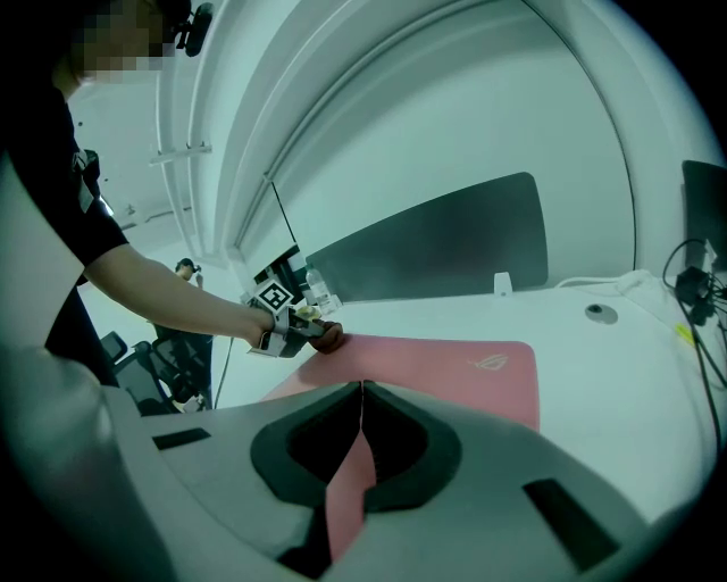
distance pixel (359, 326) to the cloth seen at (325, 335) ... 109 millimeters
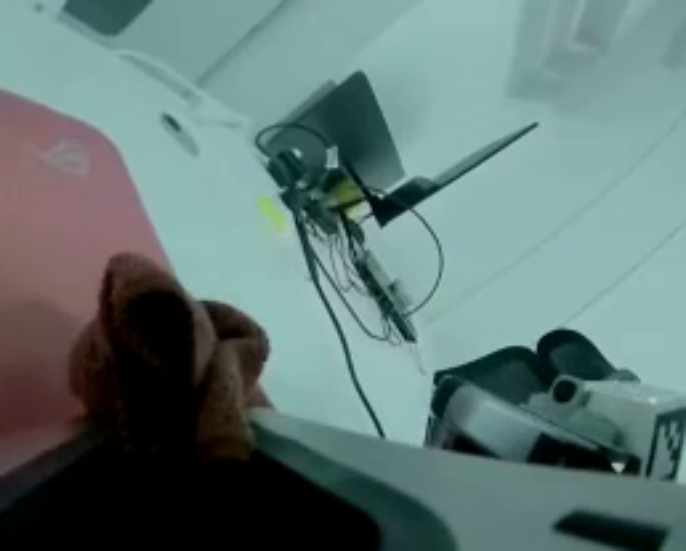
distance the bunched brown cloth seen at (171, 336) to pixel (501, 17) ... 1267 millimeters
